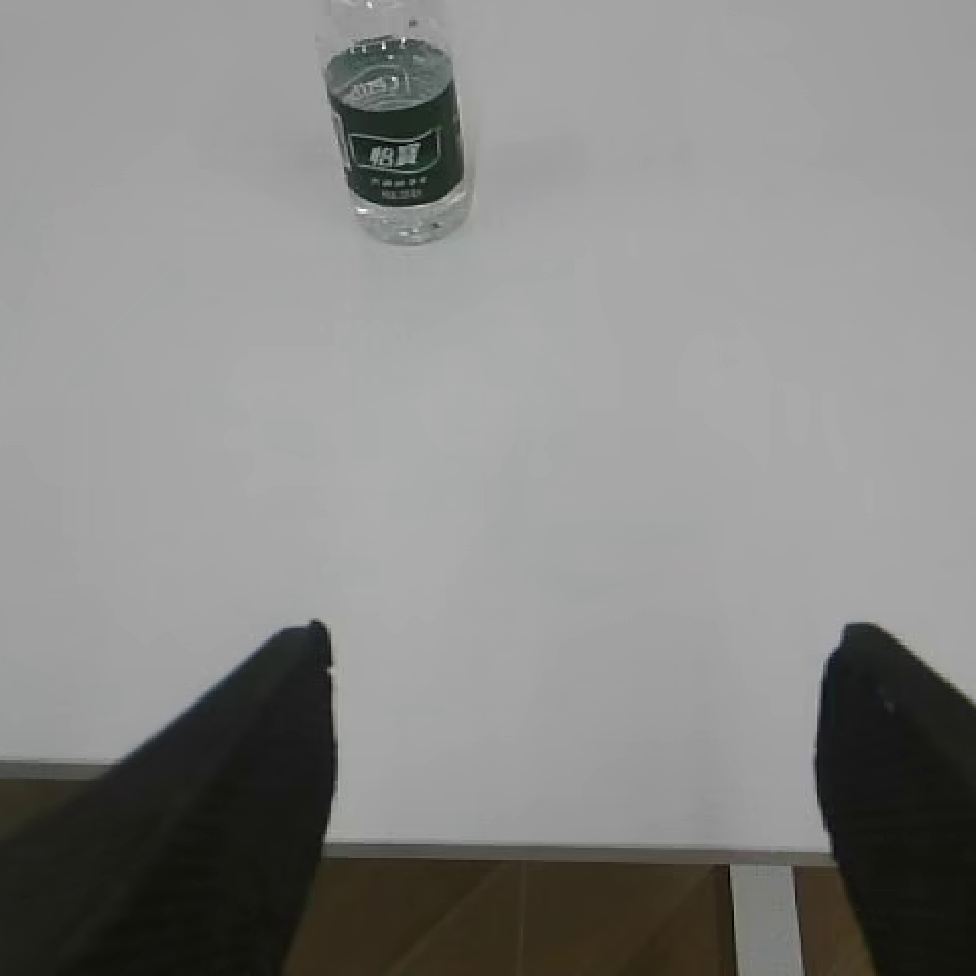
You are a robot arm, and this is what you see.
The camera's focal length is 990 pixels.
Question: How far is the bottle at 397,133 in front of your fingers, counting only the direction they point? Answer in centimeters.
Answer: Estimated 38.5 cm.

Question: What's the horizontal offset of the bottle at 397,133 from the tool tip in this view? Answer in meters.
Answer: That's 0.073 m left.

